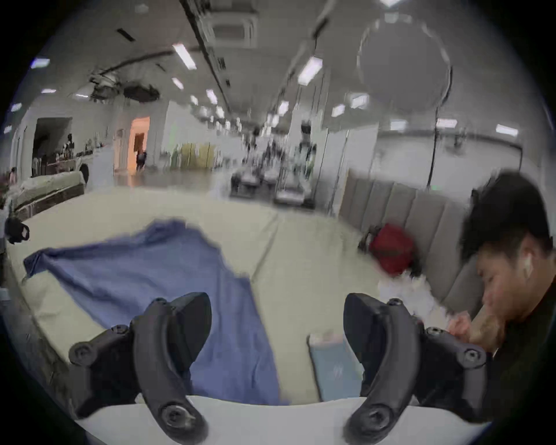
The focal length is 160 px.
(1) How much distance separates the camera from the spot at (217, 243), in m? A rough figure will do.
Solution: Approximately 0.51m
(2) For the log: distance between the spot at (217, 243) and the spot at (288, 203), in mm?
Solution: Approximately 2144mm
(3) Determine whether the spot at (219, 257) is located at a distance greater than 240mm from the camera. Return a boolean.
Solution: True
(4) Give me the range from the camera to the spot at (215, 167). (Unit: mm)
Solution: Approximately 7229mm
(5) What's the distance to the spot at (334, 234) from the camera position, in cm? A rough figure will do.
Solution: Approximately 83cm
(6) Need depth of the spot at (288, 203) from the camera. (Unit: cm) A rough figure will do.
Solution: Approximately 259cm
